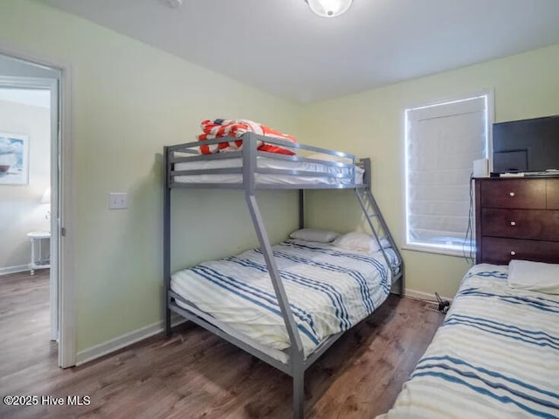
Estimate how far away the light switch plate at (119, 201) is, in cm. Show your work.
Edge pixels: (108, 201), (128, 201)
Actual size: about 14.6 cm
Apparent size = 128 - 108 = 20 px
Focal length: about 270 px
Depth = focal length * actual size / apparent size = 270 * 14.6 / 20 = 197.1 cm
